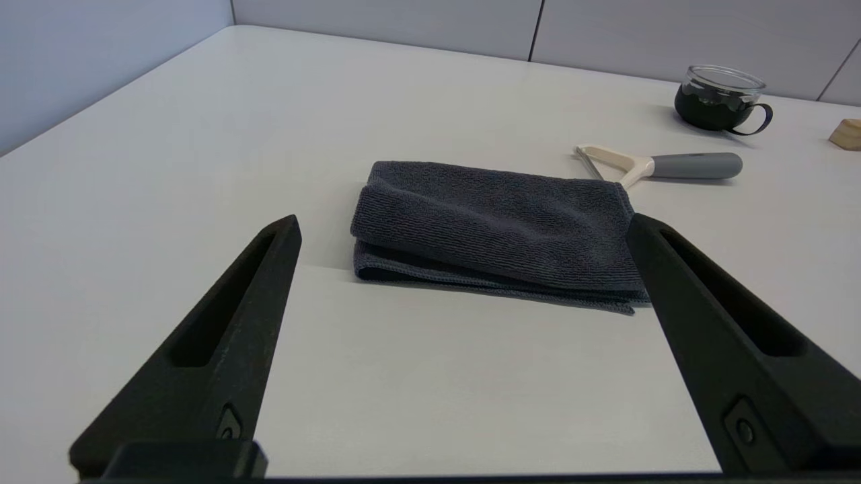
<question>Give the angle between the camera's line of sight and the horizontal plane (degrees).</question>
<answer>40°</answer>
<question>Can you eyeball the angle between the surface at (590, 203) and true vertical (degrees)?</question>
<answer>78°</answer>
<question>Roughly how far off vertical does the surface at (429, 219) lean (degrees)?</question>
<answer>64°</answer>
